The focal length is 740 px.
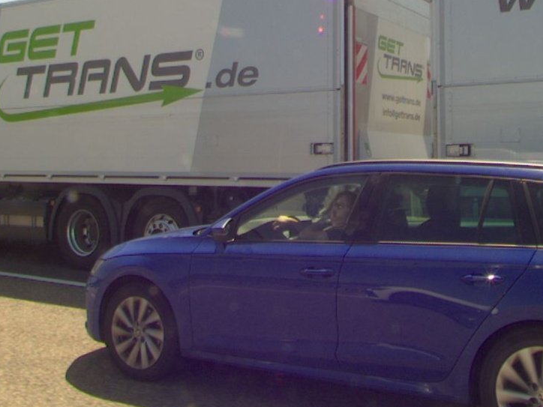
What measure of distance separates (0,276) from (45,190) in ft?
7.40

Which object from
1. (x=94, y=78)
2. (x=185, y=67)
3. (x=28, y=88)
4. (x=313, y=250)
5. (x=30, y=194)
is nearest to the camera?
(x=313, y=250)

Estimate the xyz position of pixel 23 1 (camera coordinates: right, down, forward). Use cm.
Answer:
(-350, -275, 1038)

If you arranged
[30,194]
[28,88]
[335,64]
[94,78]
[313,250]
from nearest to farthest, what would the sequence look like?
1. [313,250]
2. [335,64]
3. [94,78]
4. [28,88]
5. [30,194]

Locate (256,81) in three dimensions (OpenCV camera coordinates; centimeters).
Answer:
(-16, -134, 830)

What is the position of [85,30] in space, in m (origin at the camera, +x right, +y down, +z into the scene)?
(-2.49, -2.25, 9.86)

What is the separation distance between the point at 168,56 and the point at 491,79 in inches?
160

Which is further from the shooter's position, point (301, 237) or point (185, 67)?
point (185, 67)

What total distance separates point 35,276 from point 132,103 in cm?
241

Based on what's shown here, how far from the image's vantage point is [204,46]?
869 centimetres

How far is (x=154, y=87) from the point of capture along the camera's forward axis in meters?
9.11

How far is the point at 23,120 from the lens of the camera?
34.7 feet

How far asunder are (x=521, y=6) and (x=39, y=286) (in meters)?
6.09

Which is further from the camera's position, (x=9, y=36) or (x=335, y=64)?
(x=9, y=36)

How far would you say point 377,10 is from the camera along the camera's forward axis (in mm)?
7748

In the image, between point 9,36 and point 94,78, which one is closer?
point 94,78

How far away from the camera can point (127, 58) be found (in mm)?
9307

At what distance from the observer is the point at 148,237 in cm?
546

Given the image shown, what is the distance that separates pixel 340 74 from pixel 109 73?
11.2 ft

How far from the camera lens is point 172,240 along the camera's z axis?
16.4 feet

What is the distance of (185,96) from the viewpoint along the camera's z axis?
29.1ft

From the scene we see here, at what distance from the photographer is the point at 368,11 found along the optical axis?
780cm

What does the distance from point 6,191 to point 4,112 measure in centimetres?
176
